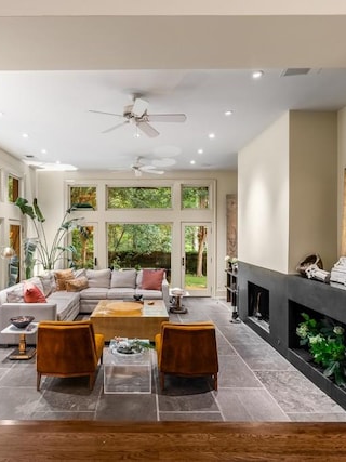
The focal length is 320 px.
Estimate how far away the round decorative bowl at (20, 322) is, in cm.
432.0
